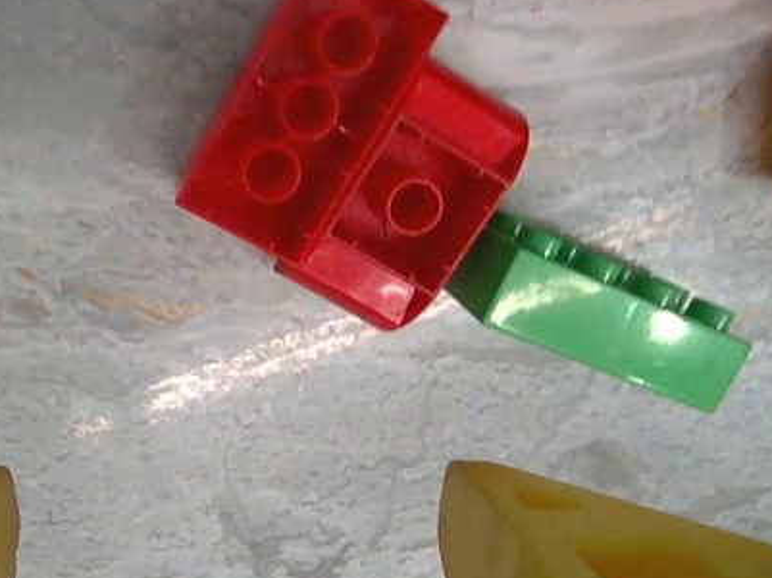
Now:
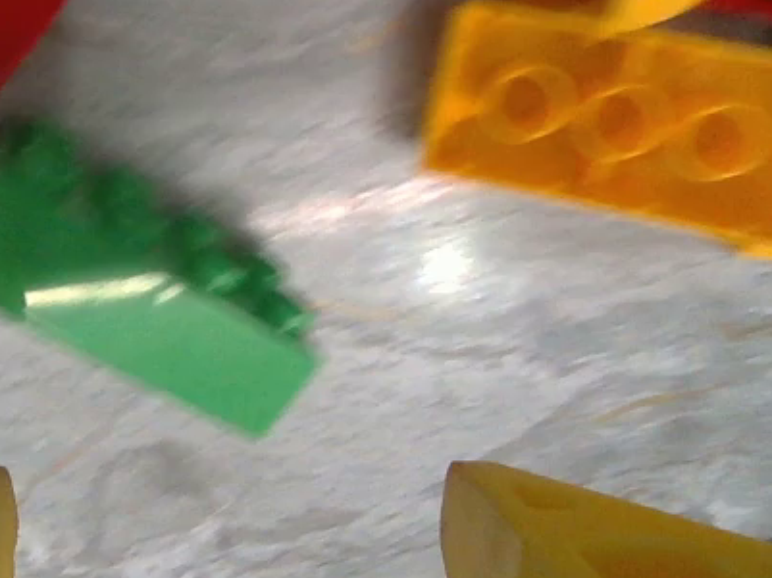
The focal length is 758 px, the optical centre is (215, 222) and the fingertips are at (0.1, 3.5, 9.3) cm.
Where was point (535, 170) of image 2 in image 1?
out of view
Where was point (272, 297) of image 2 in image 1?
[698, 305]
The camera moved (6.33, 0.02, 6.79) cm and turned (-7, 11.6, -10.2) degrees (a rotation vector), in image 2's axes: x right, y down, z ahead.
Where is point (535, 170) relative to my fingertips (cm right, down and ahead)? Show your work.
Match in image 1: out of view, so can't triangulate
Depth ≈ 13.7 cm
Right of the camera = (x - centre x) * depth / focal length = (535 - 215) * 13.7 / 758 = 5.8 cm
Down from the camera = (y - centre y) * depth / focal length = (170 - 222) * 13.7 / 758 = -0.9 cm
From the fingertips = (right, down, depth) - fingertips = (5.8, -0.9, 13.7) - (0.1, 3.5, 9.3) = (5.7, -4.4, 4.4) cm
Between the fingers? no
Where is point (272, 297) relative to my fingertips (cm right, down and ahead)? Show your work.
Match in image 1: (698, 305)
Lens distortion: small
With the camera's turn undone = (698, 305) rotated by (7, -11.6, 10.2) degrees = (490, 271)
Shift in x = 490 - 272 = 218 px
Pixels from centre = 490 - 215 = 275 px
Depth = (focal length * move right - pixels from centre * move ahead) / shift = (758 * 6.33 - 275 * 6.79) / 218 = (4798.14 - 1867.25) / 218 = 2930.89 / 218 = 13.4 cm
Right of the camera = (x - centre x) * depth / focal length = (272 - 215) * 13.4 / 758 = 1.0 cm
Down from the camera = (y - centre y) * depth / focal length = (297 - 222) * 13.4 / 758 = 1.3 cm
From the fingertips = (right, down, depth) - fingertips = (1.0, 1.3, 13.4) - (0.1, 3.5, 9.3) = (0.9, -2.2, 4.1) cm
Between the fingers? no
